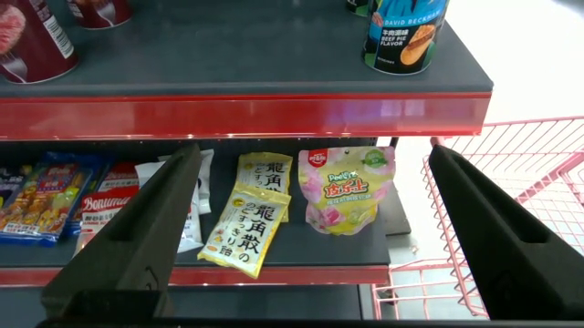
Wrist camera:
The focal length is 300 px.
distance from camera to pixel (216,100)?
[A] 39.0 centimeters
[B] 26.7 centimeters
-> [B]
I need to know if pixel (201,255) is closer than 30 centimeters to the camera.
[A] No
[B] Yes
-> [A]
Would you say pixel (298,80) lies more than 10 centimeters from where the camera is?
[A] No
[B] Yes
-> [B]
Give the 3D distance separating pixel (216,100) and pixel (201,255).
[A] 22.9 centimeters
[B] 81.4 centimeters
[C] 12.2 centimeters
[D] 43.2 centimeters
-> [D]
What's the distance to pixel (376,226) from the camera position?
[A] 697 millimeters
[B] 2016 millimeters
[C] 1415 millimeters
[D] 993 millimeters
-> [A]
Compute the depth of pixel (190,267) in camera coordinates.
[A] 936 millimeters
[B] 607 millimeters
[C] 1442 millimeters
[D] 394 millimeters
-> [B]
